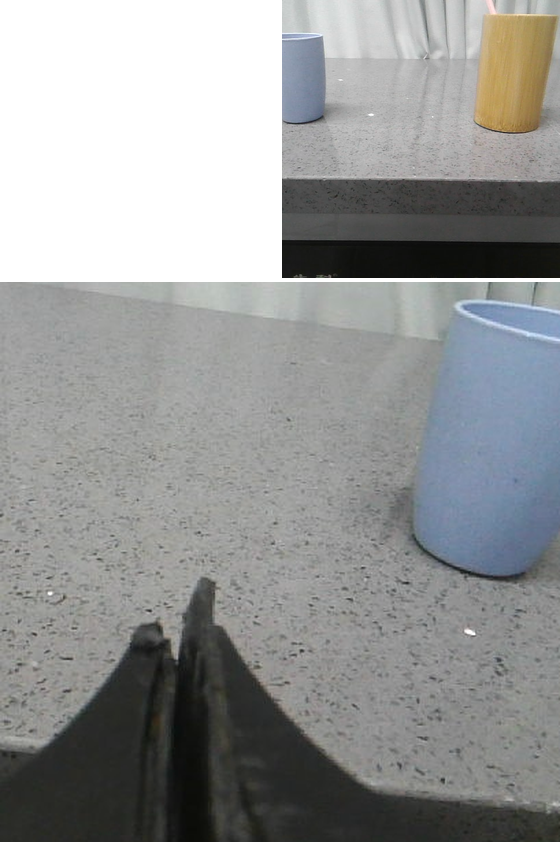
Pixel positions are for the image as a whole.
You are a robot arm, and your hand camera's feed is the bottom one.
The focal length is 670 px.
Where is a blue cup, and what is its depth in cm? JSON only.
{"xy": [518, 433], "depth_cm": 25.9}
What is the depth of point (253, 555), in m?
0.29
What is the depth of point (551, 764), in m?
0.20
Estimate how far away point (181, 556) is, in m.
0.28
